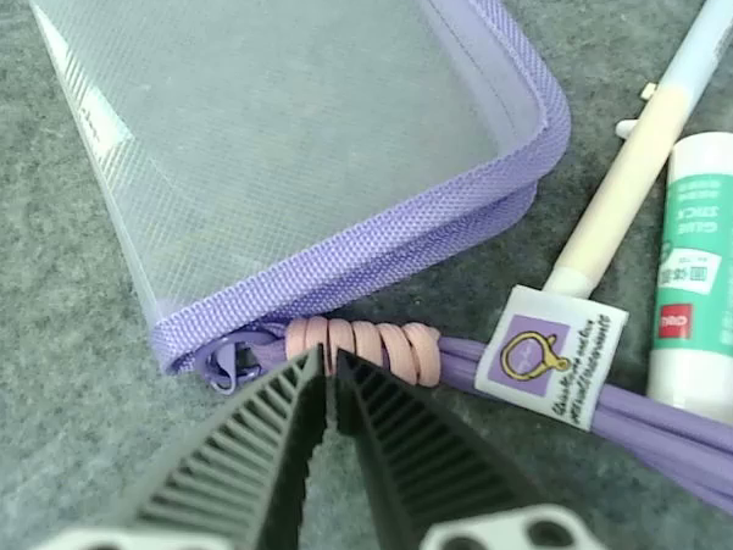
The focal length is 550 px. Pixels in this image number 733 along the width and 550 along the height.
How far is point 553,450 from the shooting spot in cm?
14.7

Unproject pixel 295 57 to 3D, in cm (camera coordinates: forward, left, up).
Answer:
(18.3, 2.3, 7.2)

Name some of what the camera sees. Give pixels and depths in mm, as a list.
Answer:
- purple strap (676, 437): 125 mm
- pink coil (365, 346): 146 mm

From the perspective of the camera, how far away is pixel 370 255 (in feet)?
0.46

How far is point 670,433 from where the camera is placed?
4.95 inches

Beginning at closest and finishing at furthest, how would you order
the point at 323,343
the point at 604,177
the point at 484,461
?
the point at 484,461, the point at 323,343, the point at 604,177

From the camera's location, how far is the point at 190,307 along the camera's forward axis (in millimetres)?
140

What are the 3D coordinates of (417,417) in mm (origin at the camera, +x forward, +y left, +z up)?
(105, -10, -27)

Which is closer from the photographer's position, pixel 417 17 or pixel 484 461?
pixel 484 461

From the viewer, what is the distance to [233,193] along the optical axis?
0.562 feet

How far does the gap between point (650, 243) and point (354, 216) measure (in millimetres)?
87

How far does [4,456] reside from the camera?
15.5 cm

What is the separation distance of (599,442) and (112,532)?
0.12m

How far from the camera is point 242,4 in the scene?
0.19 m

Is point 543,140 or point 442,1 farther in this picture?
point 442,1

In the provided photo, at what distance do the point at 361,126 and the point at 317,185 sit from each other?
2.4cm

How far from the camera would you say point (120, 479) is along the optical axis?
0.496 feet
